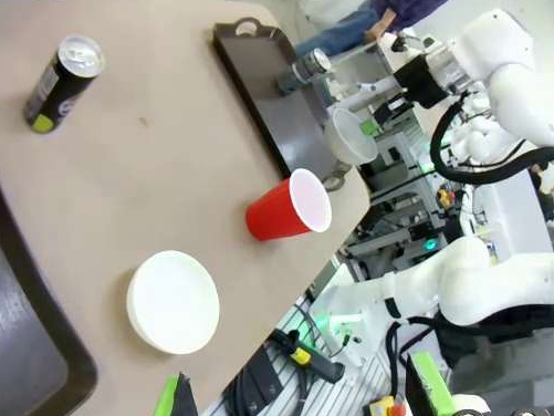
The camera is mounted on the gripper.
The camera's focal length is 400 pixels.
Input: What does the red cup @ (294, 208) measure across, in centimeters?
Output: 7.8cm
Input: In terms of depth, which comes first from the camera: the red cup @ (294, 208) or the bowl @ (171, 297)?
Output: the bowl
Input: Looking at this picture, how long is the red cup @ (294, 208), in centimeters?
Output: 12.4cm
